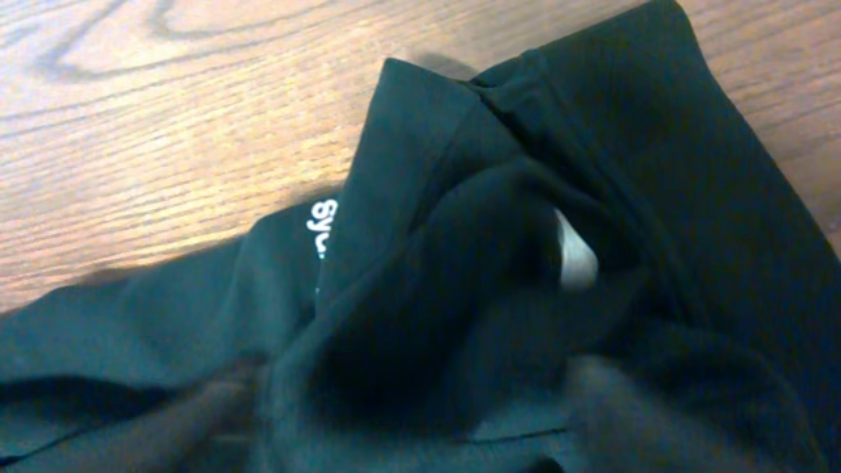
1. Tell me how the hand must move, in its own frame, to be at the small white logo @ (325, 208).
4.0 cm left, 0.4 cm up and 10.2 cm forward.
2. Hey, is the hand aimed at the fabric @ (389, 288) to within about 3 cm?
Yes
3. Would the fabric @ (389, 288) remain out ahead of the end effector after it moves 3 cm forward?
Yes
